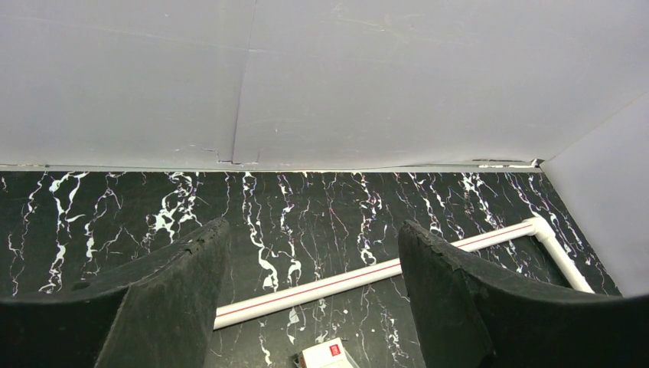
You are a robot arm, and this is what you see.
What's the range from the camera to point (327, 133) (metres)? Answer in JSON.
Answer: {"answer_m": 0.567}
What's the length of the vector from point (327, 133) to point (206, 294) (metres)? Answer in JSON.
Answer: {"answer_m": 0.471}
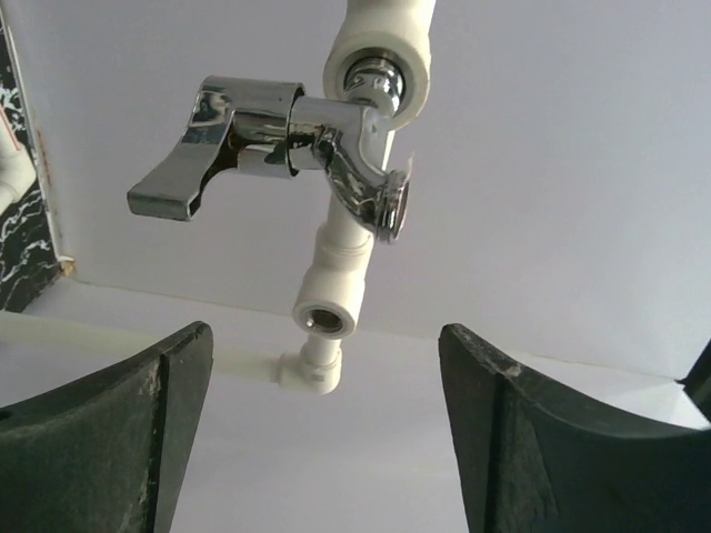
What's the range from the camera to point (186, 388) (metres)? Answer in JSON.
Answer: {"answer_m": 0.124}
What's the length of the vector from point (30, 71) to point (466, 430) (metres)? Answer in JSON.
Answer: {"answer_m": 0.642}
